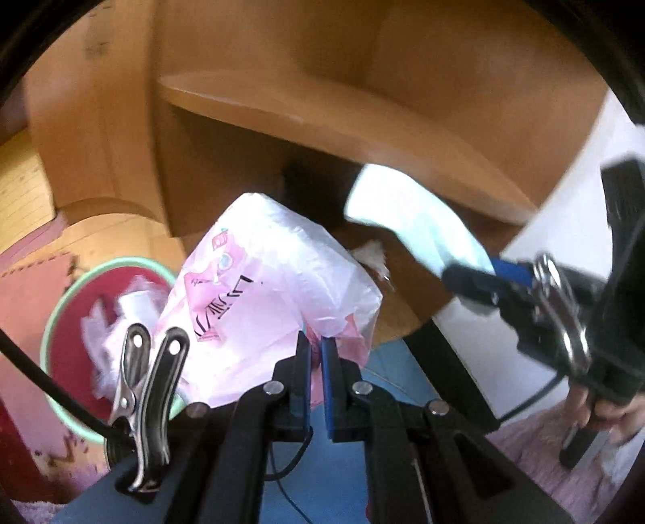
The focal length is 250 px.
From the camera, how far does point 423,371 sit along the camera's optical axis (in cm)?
58.0

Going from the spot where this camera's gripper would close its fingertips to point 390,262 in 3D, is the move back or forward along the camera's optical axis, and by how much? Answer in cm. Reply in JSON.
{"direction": "forward", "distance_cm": 40.5}

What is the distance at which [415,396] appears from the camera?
0.50m

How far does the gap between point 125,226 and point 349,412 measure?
82.2cm

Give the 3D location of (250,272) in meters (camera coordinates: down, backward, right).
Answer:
(0.000, -0.129, -0.033)

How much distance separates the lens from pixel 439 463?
0.04m

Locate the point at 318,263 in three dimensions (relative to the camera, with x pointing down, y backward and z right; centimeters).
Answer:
(-0.4, -12.2, 0.4)

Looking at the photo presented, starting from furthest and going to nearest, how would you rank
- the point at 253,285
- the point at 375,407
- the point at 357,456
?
the point at 357,456 > the point at 253,285 > the point at 375,407

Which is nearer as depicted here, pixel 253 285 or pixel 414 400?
pixel 253 285

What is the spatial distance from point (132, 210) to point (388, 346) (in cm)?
86.8

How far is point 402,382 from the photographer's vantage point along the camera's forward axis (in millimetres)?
518

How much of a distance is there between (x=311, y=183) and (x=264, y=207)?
394 millimetres

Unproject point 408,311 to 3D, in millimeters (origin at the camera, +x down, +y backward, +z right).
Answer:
(86, -503, 212)

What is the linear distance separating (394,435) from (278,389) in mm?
40

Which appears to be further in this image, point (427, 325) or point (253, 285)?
point (427, 325)

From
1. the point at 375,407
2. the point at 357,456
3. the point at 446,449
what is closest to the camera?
the point at 446,449

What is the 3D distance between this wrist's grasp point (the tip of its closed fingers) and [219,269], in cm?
6.3

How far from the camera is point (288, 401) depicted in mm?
72

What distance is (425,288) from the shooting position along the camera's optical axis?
48.0 centimetres

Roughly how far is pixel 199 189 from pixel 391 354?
1.862 ft

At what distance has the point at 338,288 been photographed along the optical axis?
0.12 metres

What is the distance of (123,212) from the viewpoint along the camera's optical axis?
629 millimetres

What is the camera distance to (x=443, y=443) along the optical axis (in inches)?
1.87

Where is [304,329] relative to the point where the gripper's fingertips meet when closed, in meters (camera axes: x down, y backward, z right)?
(-0.007, 0.013, -0.003)

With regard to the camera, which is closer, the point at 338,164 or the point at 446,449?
the point at 446,449

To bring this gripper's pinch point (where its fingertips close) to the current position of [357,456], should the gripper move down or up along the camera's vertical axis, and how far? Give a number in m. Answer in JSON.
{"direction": "down", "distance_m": 0.346}

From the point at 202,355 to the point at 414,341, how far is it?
1.915 feet
